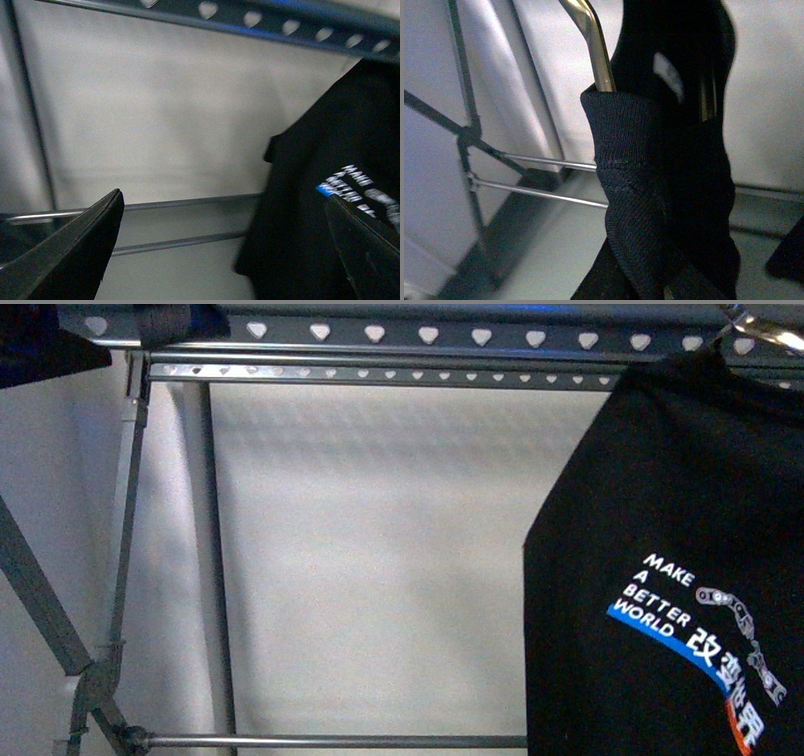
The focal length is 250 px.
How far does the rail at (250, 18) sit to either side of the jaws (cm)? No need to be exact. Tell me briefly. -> Maybe 5 cm to the right.
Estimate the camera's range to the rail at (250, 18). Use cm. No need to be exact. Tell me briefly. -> Close to 28 cm.
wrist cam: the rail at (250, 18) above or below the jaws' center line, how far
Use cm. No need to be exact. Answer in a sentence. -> Nudge it 6 cm up.
